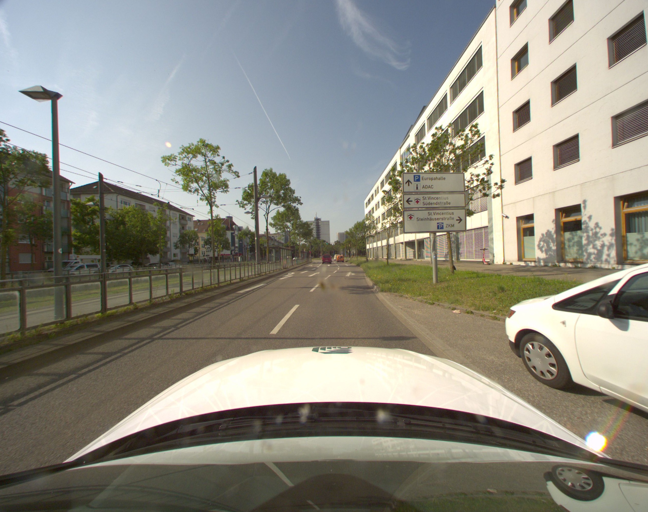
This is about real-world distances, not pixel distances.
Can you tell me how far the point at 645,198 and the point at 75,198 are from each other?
71962 mm

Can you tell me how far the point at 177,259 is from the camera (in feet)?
215

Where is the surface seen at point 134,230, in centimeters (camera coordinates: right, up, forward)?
(-2758, 335, 3450)

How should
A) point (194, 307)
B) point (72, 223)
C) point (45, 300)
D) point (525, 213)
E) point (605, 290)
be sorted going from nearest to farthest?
1. point (605, 290)
2. point (194, 307)
3. point (45, 300)
4. point (525, 213)
5. point (72, 223)

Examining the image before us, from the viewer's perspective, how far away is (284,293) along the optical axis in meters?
10.2

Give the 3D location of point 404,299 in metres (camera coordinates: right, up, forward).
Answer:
(2.61, -1.52, 8.30)

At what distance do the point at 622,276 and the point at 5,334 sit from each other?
7734 mm

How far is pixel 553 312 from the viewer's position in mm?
2568

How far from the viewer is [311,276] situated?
18.5 m

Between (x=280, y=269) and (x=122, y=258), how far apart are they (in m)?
37.7

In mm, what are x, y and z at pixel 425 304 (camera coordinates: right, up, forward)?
(2922, -1480, 7289)

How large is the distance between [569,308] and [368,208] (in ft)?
236

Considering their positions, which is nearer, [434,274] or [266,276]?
[434,274]

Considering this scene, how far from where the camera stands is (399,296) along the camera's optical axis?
9.10 meters

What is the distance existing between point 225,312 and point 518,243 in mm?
18204

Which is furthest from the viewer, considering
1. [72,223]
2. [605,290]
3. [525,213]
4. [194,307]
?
[72,223]

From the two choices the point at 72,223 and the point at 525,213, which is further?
the point at 72,223

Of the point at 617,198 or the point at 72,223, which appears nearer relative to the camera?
the point at 617,198

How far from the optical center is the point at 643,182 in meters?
9.65

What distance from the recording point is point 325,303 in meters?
7.97

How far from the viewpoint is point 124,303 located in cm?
630

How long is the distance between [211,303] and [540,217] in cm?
1799

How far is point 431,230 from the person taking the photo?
33.7ft
